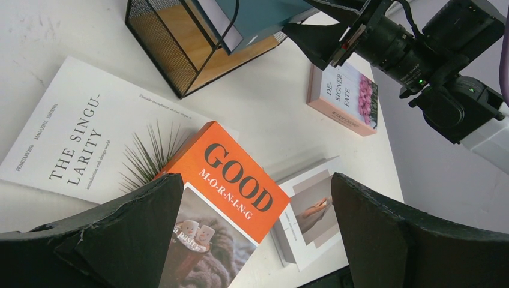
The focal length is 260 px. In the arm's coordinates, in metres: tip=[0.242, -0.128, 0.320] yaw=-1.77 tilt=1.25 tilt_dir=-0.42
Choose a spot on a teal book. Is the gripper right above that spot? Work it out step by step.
Teal book: at (264, 15)
Where the gripper would land: (147, 210)
Offset right in the image ~ 0.070 m
Offset up in the image ~ 0.233 m
Image right, in the arm's axes = (cos(yaw), sin(yaw)) = (cos(-1.77), sin(-1.77)) = (-0.198, -0.980)
Image up, in the arm's axes = (-sin(yaw), cos(yaw)) = (0.980, -0.198)
Move = offset right * image right + offset up * image up = 0.070 * (-0.198, -0.980) + 0.233 * (0.980, -0.198) = (0.214, -0.115) m
New position = tip + move = (0.242, -0.128) + (0.214, -0.115) = (0.456, -0.243) m
Distance to move = sqrt(0.214**2 + (-0.115)**2) = 0.243 m
Lined up (within 0.02 m)? 0.243 >= 0.02, so no
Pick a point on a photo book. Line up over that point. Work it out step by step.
Photo book: at (304, 232)
Where the gripper would land: (147, 210)
Offset right in the image ~ 0.275 m
Offset up in the image ~ -0.030 m
Image right, in the arm's axes = (cos(yaw), sin(yaw)) = (cos(-1.77), sin(-1.77)) = (-0.198, -0.980)
Image up, in the arm's axes = (-sin(yaw), cos(yaw)) = (0.980, -0.198)
Move = offset right * image right + offset up * image up = 0.275 * (-0.198, -0.980) + (-0.030) * (0.980, -0.198) = (-0.084, -0.264) m
New position = tip + move = (0.242, -0.128) + (-0.084, -0.264) = (0.158, -0.392) m
Distance to move = sqrt((-0.084)**2 + (-0.264)**2) = 0.277 m
Already lined up (within 0.02 m)? 0.277 >= 0.02, so no
